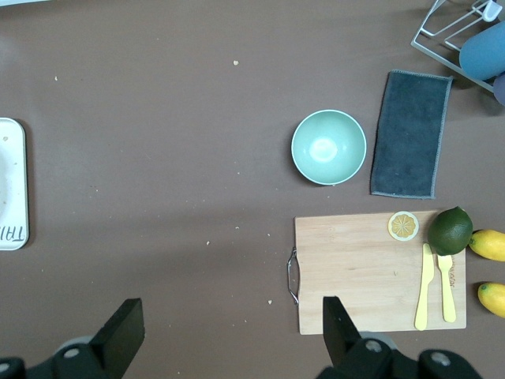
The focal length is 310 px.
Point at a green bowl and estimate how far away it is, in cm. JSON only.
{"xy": [329, 147], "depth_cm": 58.3}
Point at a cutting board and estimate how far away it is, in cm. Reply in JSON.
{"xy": [371, 269], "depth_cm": 59.4}
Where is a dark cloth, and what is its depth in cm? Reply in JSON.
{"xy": [412, 134], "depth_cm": 58.3}
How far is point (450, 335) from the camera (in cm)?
60.2
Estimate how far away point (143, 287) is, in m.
0.616
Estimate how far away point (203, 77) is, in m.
0.590
